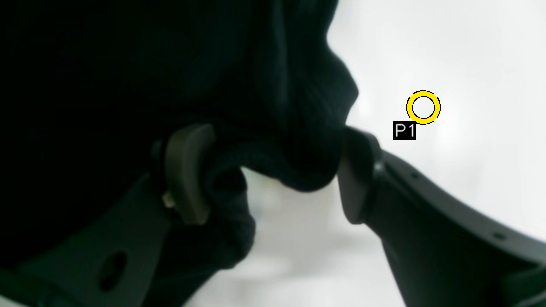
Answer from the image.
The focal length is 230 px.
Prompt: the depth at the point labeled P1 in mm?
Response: 153 millimeters

